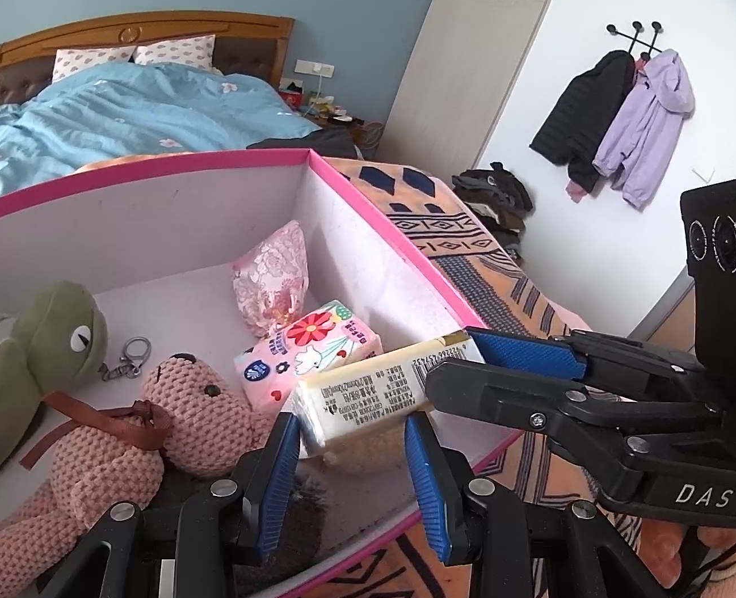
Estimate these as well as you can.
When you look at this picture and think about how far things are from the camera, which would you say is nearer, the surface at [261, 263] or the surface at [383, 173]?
surface at [261, 263]
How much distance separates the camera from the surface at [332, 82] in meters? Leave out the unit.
1.91
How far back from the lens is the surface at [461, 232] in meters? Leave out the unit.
0.48
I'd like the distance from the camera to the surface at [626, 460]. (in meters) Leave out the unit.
0.06
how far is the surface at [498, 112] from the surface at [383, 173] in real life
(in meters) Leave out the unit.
1.47
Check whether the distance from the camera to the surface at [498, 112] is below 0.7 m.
Nope.
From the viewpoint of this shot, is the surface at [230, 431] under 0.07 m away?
Nope.
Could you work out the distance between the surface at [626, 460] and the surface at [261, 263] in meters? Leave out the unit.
0.22
